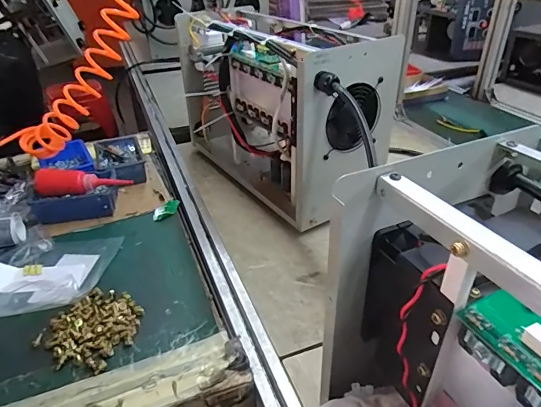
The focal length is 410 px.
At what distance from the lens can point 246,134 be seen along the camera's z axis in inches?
44.13

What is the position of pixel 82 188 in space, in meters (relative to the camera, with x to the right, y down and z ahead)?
(-0.344, -0.027, 0.748)

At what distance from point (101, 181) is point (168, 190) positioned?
142mm

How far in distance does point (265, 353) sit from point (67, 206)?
1.484ft

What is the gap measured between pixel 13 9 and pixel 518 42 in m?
1.949

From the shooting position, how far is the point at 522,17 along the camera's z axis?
162.4 cm

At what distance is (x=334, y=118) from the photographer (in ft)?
2.084

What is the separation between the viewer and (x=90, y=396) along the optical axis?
46.3 centimetres

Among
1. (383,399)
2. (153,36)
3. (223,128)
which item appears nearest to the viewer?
(383,399)

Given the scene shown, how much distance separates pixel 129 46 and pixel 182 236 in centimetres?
175.1

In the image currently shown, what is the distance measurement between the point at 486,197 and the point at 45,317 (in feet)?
1.832

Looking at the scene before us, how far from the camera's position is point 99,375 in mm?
486

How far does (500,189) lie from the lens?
13.39 inches

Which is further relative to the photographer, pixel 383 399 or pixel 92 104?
pixel 92 104

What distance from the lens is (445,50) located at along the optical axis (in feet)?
6.125

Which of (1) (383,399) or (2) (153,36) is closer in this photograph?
(1) (383,399)

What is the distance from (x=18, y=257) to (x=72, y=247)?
0.263 feet

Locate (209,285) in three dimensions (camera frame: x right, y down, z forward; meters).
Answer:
(-0.092, 0.123, 0.614)

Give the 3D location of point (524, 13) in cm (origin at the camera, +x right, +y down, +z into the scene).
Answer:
(100.5, -75.1, 161.6)

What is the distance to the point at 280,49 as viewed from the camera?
651mm

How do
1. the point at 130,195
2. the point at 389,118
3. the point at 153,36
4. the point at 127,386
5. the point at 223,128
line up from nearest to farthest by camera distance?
the point at 127,386, the point at 389,118, the point at 130,195, the point at 223,128, the point at 153,36

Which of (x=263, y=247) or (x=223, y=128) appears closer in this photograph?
(x=263, y=247)

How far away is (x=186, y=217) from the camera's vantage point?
77.1cm
